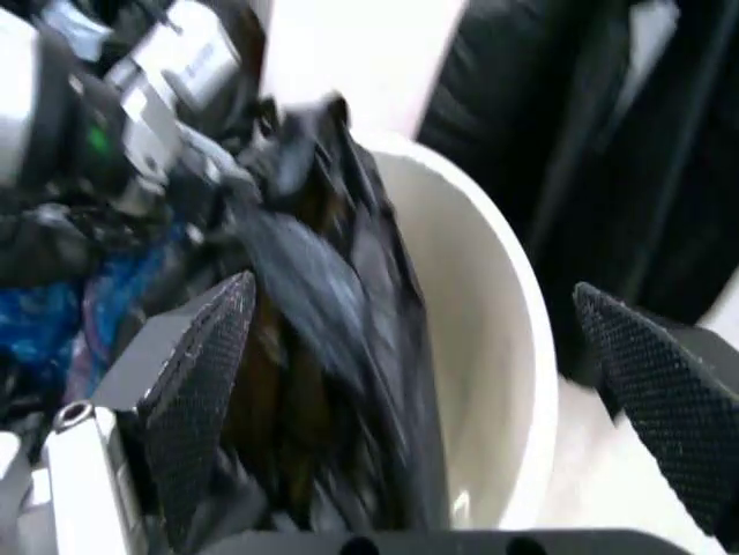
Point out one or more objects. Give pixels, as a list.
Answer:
- garbage bag (312,288)

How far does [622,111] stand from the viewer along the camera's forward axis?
1.108 ft

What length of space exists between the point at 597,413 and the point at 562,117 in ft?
0.857

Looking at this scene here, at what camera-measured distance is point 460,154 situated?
0.415 metres

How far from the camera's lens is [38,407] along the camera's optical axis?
1.889 feet

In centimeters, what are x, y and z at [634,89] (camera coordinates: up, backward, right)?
(12.4, -32.8, 23.6)

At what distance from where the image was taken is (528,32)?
0.358m

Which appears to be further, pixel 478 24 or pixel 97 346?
pixel 97 346

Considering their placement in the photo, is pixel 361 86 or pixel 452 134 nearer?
pixel 452 134

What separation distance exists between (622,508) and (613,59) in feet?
1.238

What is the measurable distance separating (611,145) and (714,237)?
0.099m

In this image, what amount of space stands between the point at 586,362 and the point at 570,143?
17.2cm

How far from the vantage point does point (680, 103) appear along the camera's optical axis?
30.8 centimetres

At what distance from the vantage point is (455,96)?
0.395 m

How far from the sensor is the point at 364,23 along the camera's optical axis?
0.564 metres

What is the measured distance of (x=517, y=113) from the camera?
0.388 meters

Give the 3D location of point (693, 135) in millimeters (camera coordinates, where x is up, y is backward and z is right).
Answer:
(88, -306, 268)

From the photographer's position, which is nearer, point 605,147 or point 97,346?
point 605,147
